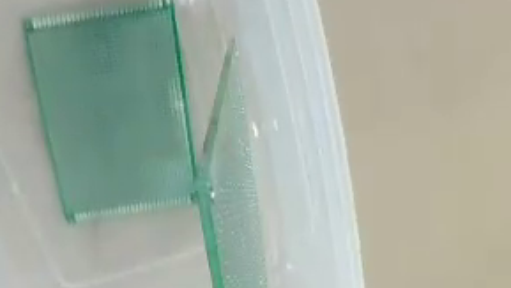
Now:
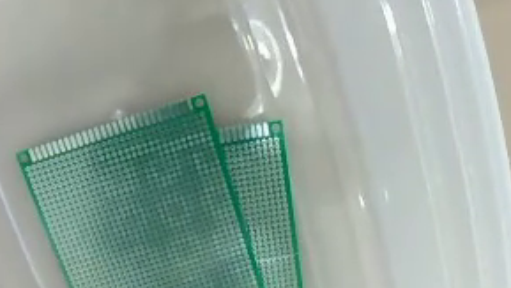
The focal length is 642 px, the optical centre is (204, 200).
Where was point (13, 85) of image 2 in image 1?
out of view
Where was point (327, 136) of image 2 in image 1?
[215, 12]
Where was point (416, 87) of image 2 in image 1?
out of view
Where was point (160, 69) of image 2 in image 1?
out of view
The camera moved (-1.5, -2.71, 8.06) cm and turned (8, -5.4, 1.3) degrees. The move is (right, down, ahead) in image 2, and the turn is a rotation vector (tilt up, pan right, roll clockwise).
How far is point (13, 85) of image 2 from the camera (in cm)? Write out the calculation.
Same point in image 1: out of view, so can't triangulate
Estimated depth: about 24.9 cm
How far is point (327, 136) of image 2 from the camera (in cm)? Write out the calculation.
Same point in image 1: (215, 12)
Lens distortion: small
Without the rotation = (215, 12) rotated by (-8, 5.4, -1.3) degrees = (271, 104)
Shift in x = 271 - 327 = -56 px
Pixels from centre = 271 - 204 = 67 px
Depth = (focal length * move right - pixels from centre * move ahead) / shift = (642 * (-1.5) - 67 * 8.06) / (-56) = (-963 - 540.02) / (-56) = -1503.02 / (-56) = 26.8 cm
